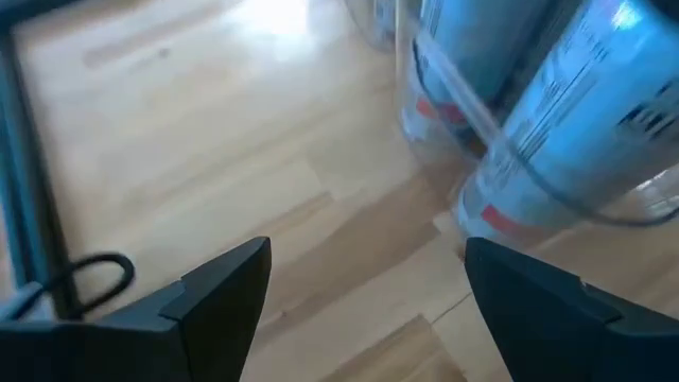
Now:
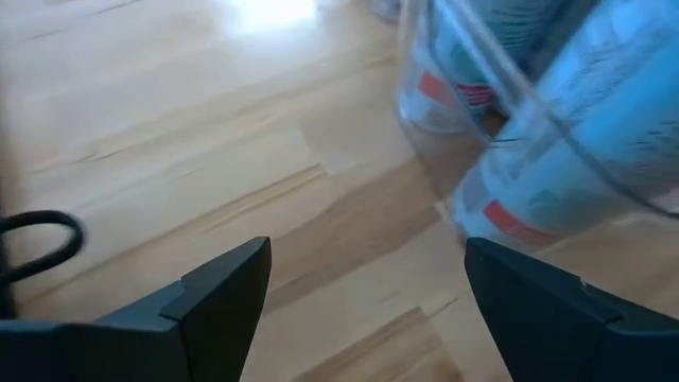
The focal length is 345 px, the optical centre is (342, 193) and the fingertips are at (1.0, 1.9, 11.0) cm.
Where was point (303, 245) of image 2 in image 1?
[316, 265]
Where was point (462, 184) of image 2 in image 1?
[462, 191]
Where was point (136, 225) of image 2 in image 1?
[174, 258]
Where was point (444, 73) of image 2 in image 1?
[432, 101]
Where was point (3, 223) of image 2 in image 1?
[71, 264]
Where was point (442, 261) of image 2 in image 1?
[443, 271]
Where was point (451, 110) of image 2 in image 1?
[445, 130]
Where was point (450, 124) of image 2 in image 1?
[447, 139]
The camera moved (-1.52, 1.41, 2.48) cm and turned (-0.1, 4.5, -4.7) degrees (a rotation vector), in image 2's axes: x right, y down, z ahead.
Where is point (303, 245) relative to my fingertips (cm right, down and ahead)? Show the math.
Match in image 1: (316, 265)
Lens distortion: small
Without the rotation = (316, 265) rotated by (0.1, -4.5, 4.7) degrees = (283, 262)
Disparity in x = 283 − 303 = -20 px
Pixels from centre = 283 − 342 = -59 px
Depth = (focal length × move right − pixels from centre × move ahead) ÷ disparity = (345 × (-1.52) − (-59) × 2.48) ÷ (-20) = (-524.4 − (-146.32)) ÷ (-20) = -378.08 ÷ (-20) = 18.9 cm
Right of the camera = (x − centre x) × depth ÷ focal length = (303 − 342) × 18.9 ÷ 345 = -2.1 cm
Down from the camera = (y − centre y) × depth ÷ focal length = (245 − 193) × 18.9 ÷ 345 = 2.8 cm
From the fingertips = (right, down, depth) − fingertips = (-2.1, 2.8, 18.9) − (1.0, 1.9, 11.0) = (-3.1, 0.9, 7.9) cm
Between the fingers? no
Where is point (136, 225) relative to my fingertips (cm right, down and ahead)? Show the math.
Match in image 1: (174, 258)
Lens distortion: small
Without the rotation = (174, 258) rotated by (0.1, -4.5, 4.7) degrees = (134, 244)
Disparity in y = 244 − 225 = 19 px
Pixels from centre = 244 − 193 = 51 px
Depth = (focal length × move down − pixels from centre × move ahead) ÷ disparity = (345 × 1.41 − 51 × 2.48) ÷ 19 = (486.45 − 126.48) ÷ 19 = 359.97 ÷ 19 = 18.9 cm
Right of the camera = (x − centre x) × depth ÷ focal length = (136 − 342) × 18.9 ÷ 345 = -11.3 cm
Down from the camera = (y − centre y) × depth ÷ focal length = (225 − 193) × 18.9 ÷ 345 = 1.8 cm
From the fingertips = (right, down, depth) − fingertips = (-11.3, 1.8, 18.9) − (1.0, 1.9, 11.0) = (-12.3, -0.1, 7.9) cm
Between the fingers? no
